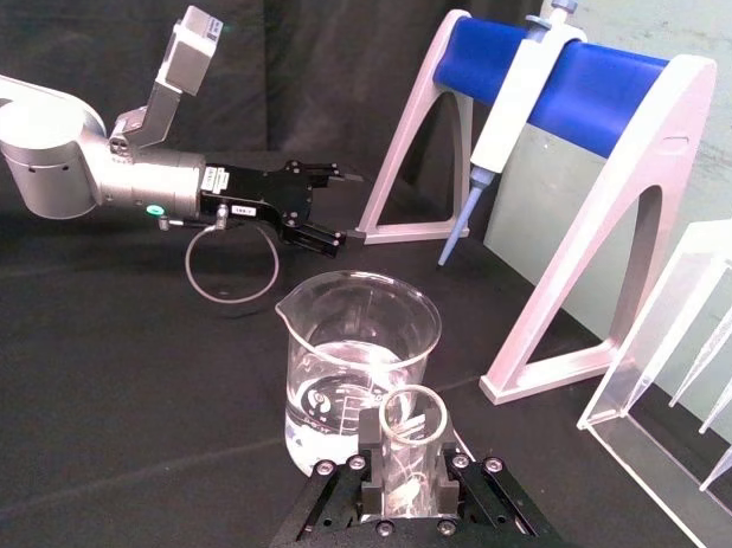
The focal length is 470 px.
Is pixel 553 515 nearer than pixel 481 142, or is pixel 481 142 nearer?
pixel 553 515

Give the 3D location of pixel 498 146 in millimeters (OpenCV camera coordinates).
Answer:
(110, -107, 388)

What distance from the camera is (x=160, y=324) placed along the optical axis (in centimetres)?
42.2

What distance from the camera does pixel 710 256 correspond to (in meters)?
0.288

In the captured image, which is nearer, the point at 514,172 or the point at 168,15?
the point at 168,15

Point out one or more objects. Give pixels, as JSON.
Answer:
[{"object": "tube", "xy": [408, 447]}, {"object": "beaker", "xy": [357, 360]}]

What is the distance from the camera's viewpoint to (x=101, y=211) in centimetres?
57.9

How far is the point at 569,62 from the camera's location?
0.363 metres

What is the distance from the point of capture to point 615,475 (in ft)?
1.147

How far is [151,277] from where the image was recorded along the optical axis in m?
0.480

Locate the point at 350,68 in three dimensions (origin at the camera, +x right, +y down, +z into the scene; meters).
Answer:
(-0.029, -0.372, 0.842)

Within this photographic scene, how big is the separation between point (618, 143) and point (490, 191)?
2.329ft

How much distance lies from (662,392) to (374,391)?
0.342 m

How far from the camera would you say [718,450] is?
1.249 feet

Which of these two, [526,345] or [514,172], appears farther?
[514,172]

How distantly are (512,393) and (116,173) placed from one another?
375 mm

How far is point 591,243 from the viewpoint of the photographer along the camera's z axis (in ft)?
1.068

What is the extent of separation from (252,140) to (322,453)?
0.672 m
